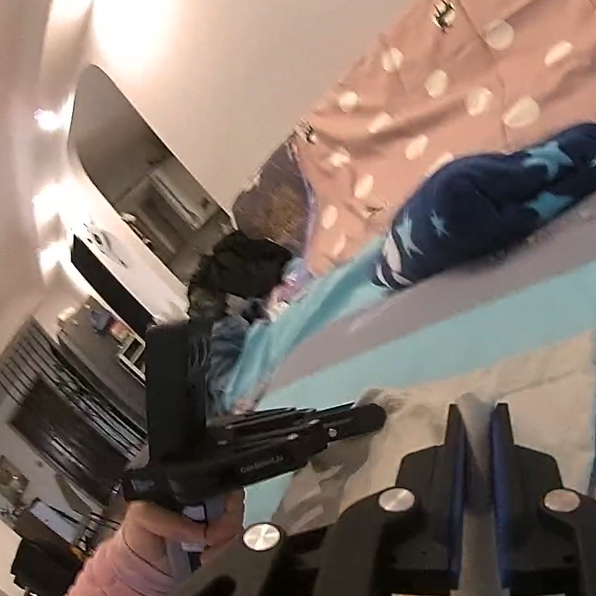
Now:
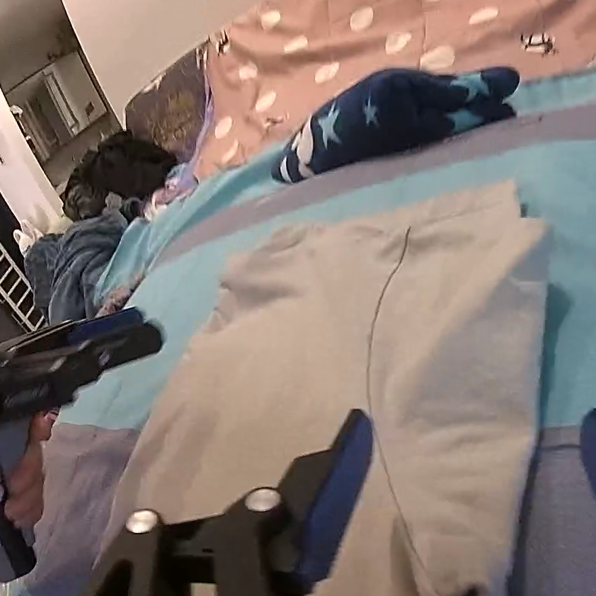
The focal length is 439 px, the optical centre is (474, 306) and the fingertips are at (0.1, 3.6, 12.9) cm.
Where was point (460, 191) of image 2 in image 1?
[530, 350]
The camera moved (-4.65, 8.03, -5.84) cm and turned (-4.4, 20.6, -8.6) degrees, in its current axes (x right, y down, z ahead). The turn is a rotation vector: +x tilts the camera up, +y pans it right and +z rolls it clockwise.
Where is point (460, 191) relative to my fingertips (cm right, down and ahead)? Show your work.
Match in image 1: (530, 350)
Lens distortion: small
Corrected for the turn = (530, 350) rotated by (4.4, -20.6, 8.6) degrees = (366, 312)
Parallax in y = 312 - 191 = 121 px
Pixels from centre = 312 - 306 = 6 px
Depth = (focal length * move down - pixels from centre * move ahead) / parallax = (439 * 8.03 - 6 * (-5.84)) / 121 = (3525.17 - (-35.04)) / 121 = 3560.21 / 121 = 29.4 cm
Right of the camera ≈ -0.9 cm
Down from the camera ≈ -7.9 cm
From the fingertips = (right, down, depth) - fingertips = (-0.9, -7.9, 29.4) - (0.1, 3.6, 12.9) = (-1.0, -11.5, 16.5) cm
Is that point where the fingertips would close? no
